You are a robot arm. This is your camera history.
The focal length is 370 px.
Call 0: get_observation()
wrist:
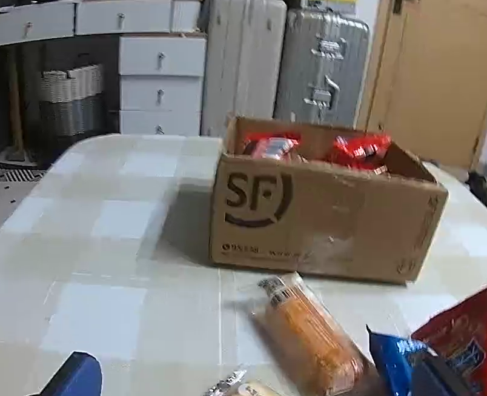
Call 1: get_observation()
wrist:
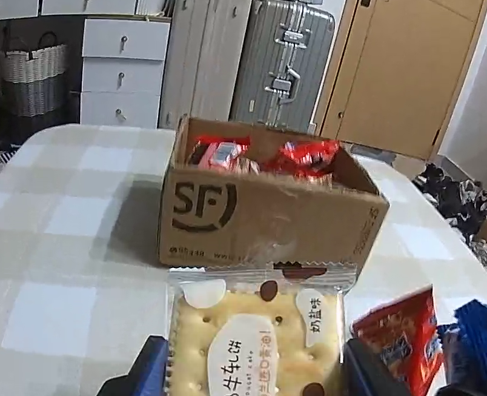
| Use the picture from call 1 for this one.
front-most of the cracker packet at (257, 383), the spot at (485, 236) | the cracker packet at (257, 383) |
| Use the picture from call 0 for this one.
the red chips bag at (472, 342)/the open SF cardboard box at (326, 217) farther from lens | the open SF cardboard box |
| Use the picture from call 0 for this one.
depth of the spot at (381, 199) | 29.6 cm |
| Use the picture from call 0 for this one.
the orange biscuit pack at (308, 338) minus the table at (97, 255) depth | -9.9 cm |
